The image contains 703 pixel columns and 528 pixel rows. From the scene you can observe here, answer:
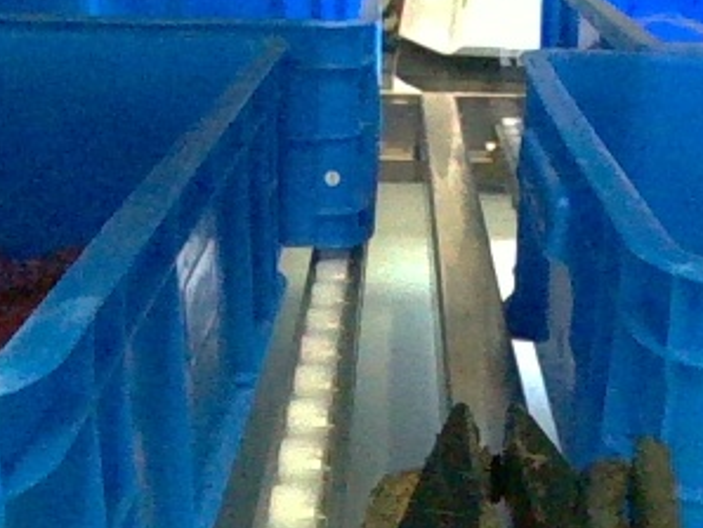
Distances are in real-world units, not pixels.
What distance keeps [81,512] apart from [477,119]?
877 mm

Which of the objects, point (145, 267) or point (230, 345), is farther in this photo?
point (230, 345)

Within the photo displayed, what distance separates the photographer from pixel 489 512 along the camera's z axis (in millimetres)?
84

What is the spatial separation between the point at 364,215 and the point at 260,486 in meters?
0.276

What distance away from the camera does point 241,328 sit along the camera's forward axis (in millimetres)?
508

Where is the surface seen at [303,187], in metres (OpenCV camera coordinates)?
(-0.033, -0.055, 0.683)

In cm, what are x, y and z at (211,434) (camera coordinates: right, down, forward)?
(-6.3, 7.7, 44.1)

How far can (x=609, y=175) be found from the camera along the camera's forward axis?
13.29 inches

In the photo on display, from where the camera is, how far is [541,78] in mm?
489

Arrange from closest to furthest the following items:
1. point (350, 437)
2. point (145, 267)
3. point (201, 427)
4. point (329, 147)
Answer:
point (145, 267) → point (201, 427) → point (350, 437) → point (329, 147)

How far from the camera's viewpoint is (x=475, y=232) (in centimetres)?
72.3

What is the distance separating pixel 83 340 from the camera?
0.809 feet

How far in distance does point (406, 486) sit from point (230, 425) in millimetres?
381

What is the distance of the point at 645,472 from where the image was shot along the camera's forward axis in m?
0.098

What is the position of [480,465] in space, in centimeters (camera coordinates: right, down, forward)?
(1.3, 2.0, 9.5)

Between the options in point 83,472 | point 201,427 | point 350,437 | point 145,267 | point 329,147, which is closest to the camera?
point 83,472

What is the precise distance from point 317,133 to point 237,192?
203mm

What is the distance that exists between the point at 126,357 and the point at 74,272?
0.120 ft

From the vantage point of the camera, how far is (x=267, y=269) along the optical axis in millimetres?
571

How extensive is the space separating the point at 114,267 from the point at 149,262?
0.168ft

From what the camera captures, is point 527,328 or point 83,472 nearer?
point 83,472

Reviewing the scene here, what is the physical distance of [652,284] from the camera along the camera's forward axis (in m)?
0.276

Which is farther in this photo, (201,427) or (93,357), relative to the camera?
(201,427)
